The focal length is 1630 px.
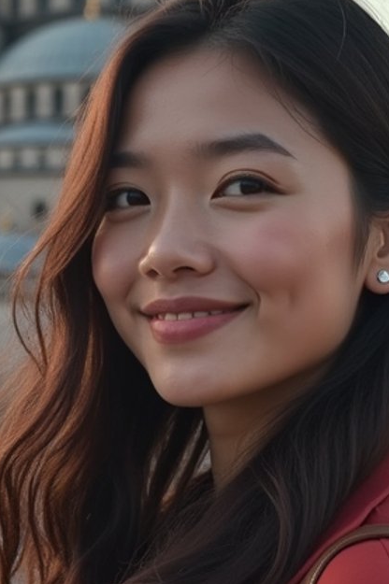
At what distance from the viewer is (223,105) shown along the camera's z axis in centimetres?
170

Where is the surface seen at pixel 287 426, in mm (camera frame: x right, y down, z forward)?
(95, 138, 1672)

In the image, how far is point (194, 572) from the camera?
160 centimetres

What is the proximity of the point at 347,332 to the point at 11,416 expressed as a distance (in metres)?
0.56

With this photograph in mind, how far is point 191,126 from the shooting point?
5.60 ft

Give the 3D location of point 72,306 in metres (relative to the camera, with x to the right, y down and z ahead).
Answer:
(-0.15, 0.02, 1.99)

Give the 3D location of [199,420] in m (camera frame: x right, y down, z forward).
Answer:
(0.01, 0.17, 2.09)

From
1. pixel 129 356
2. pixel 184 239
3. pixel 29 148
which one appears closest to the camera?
pixel 184 239

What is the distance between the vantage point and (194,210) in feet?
5.55

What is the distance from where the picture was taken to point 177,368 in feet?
5.61

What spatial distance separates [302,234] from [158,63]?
284 millimetres

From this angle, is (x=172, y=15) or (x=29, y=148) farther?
(x=29, y=148)

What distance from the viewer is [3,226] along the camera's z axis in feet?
120

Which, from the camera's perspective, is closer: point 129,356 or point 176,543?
point 176,543

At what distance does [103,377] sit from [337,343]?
0.40 meters

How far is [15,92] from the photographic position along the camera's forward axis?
44.0 m

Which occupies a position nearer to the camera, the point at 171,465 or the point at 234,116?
the point at 234,116

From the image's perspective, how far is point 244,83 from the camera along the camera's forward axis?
170cm

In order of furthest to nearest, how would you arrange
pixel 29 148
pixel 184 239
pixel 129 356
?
pixel 29 148, pixel 129 356, pixel 184 239

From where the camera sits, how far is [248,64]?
171 centimetres

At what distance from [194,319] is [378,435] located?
0.76ft

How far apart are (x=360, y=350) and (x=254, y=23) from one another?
36 cm

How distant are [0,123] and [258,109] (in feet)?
143
